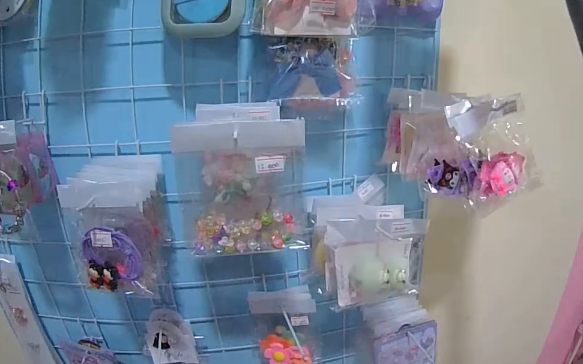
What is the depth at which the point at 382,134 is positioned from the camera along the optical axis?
0.430 meters

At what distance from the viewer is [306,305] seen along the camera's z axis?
0.440 metres

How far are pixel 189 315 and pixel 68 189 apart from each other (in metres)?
0.254

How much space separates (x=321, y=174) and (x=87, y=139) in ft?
0.895

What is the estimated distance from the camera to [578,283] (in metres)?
0.681

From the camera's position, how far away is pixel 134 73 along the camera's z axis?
1.164 ft

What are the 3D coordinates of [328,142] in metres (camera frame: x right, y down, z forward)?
(0.042, -0.046, 0.419)

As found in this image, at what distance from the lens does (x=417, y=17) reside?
1.249 feet

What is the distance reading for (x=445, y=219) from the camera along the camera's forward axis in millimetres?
500

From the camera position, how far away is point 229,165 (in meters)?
0.355

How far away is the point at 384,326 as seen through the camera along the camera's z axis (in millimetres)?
446

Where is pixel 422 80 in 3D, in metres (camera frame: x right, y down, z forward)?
(0.159, -0.123, 0.419)

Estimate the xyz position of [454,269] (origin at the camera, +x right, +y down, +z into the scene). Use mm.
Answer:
(252, 147, 538)

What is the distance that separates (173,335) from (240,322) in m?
0.101

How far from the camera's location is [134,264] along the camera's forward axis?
0.282 m
